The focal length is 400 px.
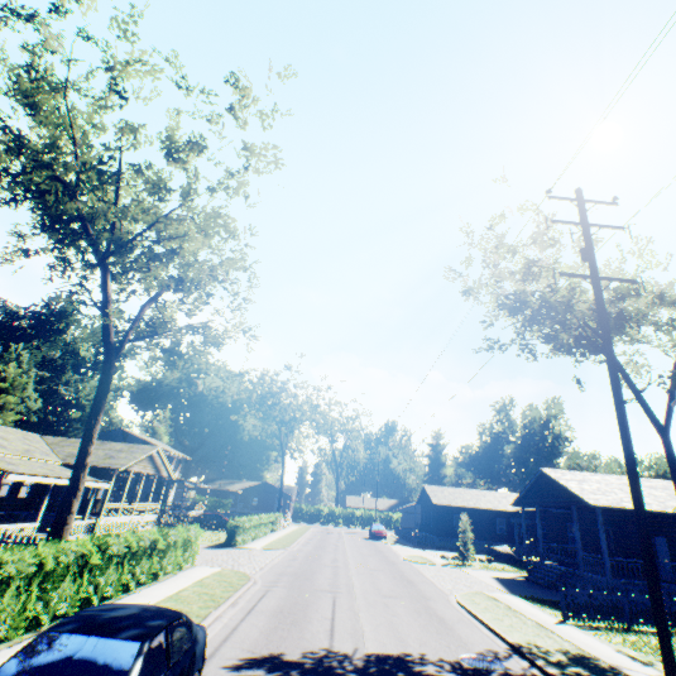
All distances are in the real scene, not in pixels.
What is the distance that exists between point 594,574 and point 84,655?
25167mm

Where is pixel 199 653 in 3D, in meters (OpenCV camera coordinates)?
(-2.23, 5.13, 7.14)

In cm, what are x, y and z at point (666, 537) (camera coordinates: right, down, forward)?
(1902, 1142, 2291)

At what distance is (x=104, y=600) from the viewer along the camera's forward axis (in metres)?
13.7

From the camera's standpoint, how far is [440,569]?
27.6m

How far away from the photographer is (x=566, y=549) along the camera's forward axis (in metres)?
33.2

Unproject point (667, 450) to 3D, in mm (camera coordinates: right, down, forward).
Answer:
(14110, 4743, 16687)

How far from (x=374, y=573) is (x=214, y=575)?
31.6 ft

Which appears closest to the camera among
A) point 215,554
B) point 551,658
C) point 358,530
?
point 551,658

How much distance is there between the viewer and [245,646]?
10.7 m

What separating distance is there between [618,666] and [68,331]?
2980 inches

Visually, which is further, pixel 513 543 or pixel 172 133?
pixel 513 543

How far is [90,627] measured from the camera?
5817 millimetres

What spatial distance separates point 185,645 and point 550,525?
3814 centimetres

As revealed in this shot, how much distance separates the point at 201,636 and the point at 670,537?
88.2 ft

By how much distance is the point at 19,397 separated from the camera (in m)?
57.2

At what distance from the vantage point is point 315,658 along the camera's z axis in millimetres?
10140

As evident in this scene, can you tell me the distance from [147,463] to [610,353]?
3750 cm

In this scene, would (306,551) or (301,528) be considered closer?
(306,551)

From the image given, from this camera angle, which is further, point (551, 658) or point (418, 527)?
point (418, 527)

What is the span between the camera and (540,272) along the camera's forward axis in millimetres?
19456

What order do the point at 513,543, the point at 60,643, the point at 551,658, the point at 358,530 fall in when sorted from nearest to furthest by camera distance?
the point at 60,643 → the point at 551,658 → the point at 513,543 → the point at 358,530

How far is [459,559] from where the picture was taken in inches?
1287
